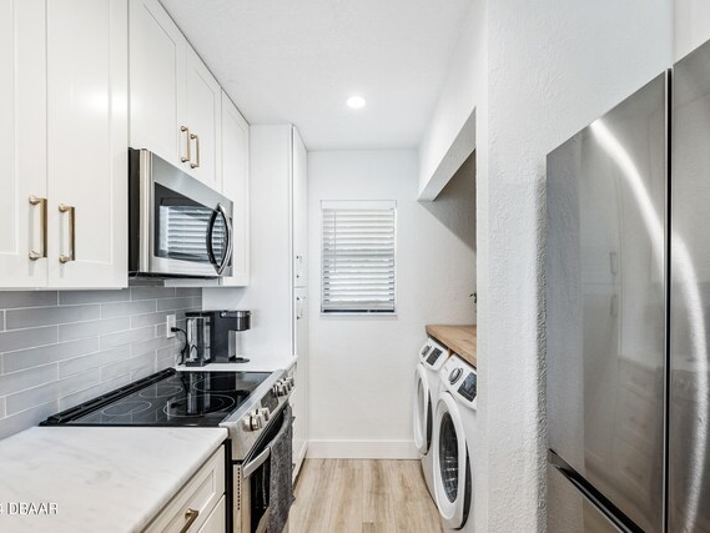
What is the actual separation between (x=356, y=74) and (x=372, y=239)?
1554mm

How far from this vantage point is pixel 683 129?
0.76 m

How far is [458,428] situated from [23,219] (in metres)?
1.61

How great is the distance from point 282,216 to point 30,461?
197 cm

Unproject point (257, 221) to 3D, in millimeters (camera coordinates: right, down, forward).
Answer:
(-641, -296, 2884)

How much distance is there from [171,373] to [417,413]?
1768 millimetres

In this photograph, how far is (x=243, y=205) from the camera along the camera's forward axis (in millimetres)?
2732

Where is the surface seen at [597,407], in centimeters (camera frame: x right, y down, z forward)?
(55, 32, 99)

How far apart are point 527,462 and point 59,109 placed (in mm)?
1593

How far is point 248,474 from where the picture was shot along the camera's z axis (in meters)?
1.51

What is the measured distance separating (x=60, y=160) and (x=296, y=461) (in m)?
2.45

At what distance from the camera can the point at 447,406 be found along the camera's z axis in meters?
1.97

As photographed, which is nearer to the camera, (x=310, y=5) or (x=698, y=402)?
(x=698, y=402)

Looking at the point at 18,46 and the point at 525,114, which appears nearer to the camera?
the point at 18,46

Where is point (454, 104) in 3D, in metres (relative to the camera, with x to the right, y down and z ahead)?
(0.44, -0.72, 1.93)

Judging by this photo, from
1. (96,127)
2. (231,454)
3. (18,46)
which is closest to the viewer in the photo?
(18,46)

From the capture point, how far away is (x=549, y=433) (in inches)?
48.9

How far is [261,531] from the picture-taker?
1.66 m

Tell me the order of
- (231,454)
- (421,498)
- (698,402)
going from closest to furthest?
(698,402)
(231,454)
(421,498)

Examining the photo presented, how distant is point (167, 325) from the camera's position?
2327 mm

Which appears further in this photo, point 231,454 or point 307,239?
point 307,239

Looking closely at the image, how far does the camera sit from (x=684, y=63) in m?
0.75

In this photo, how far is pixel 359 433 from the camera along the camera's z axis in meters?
3.51
